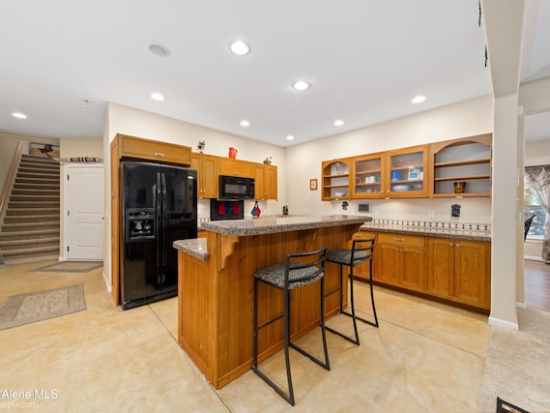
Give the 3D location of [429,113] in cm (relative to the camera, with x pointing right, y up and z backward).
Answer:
(230, 139, -359)

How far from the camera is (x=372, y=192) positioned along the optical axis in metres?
4.13

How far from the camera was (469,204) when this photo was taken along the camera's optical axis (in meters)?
3.31

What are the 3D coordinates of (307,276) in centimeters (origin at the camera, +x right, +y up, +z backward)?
(22, -48, -161)

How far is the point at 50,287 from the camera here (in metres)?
3.45

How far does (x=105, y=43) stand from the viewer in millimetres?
2002

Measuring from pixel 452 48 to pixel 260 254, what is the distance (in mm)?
2507

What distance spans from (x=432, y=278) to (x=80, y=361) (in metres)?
3.95

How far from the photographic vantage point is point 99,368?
71.4 inches

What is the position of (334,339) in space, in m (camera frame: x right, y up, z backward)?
(0.58, -1.29, -2.31)

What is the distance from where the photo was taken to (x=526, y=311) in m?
2.94

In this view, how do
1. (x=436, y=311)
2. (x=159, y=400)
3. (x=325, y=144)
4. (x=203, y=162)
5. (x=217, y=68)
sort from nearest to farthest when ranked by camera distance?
(x=159, y=400), (x=217, y=68), (x=436, y=311), (x=203, y=162), (x=325, y=144)

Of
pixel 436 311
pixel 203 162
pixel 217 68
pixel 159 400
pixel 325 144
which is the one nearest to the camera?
pixel 159 400

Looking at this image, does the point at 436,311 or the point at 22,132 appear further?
the point at 22,132

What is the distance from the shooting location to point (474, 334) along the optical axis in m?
2.44

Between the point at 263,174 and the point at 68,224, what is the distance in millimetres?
4473

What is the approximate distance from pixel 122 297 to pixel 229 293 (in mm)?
2004

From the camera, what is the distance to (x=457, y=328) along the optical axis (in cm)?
256

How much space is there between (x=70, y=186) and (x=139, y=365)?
497 cm

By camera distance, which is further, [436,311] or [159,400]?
[436,311]

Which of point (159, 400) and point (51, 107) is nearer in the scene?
point (159, 400)

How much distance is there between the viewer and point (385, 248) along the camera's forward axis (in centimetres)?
363

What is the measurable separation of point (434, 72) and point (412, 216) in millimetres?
2102
